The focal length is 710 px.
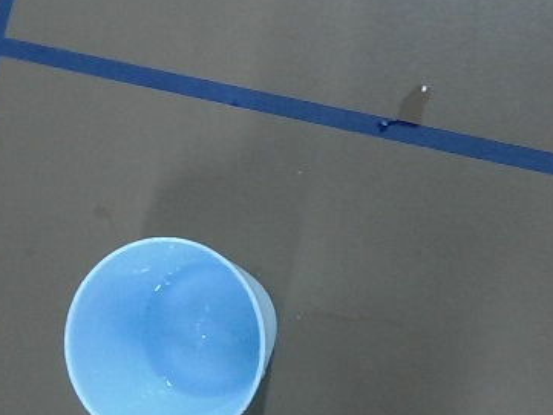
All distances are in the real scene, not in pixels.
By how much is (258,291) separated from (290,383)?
61mm

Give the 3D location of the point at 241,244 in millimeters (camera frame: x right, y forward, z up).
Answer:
(-17, 345, -18)

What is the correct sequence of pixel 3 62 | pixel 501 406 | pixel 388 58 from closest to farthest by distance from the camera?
pixel 501 406 < pixel 388 58 < pixel 3 62

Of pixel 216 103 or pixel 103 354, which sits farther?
pixel 216 103

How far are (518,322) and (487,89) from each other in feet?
0.359

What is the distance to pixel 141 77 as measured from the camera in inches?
14.19

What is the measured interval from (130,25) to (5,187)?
0.106 metres

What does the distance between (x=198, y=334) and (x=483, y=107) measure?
173 millimetres

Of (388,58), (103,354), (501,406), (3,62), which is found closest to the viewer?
(103,354)

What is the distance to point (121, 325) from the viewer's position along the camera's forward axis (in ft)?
1.011

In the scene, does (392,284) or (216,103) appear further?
(216,103)

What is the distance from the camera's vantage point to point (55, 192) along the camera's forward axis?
36.3 cm

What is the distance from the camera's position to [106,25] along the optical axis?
1.201 ft

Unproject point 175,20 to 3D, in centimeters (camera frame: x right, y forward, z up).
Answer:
(-5.1, 36.0, 9.5)

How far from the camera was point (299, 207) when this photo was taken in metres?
0.342

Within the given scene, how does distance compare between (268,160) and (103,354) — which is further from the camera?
(268,160)

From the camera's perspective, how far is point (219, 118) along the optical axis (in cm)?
35.2

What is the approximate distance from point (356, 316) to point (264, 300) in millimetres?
48

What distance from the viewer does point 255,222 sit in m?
0.345

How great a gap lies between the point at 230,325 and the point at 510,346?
0.427 feet

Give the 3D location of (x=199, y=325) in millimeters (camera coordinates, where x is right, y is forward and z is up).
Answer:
(-36, 339, -56)

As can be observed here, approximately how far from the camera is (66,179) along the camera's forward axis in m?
0.363

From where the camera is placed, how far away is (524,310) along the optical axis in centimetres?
32.0
